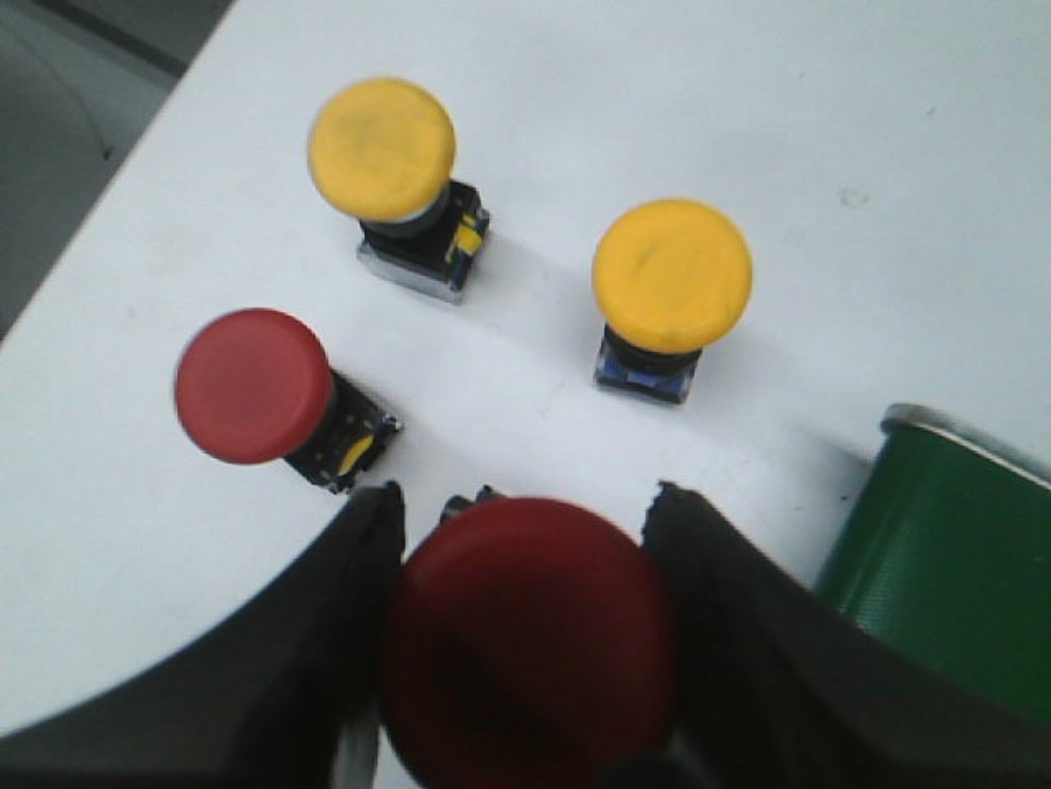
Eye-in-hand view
Teleop here, how wide is the red button at pixel [253, 378] so I can set the jaws? Answer: ~38 mm
